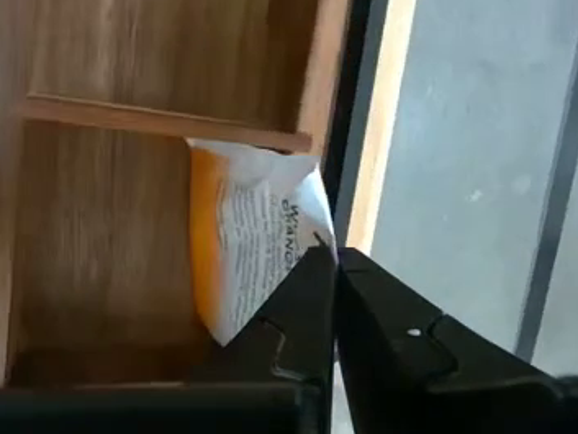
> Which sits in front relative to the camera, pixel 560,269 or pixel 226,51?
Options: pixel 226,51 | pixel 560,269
pixel 226,51
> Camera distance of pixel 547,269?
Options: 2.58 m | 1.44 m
1.44 m
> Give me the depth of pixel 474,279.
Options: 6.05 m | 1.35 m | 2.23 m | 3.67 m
1.35 m
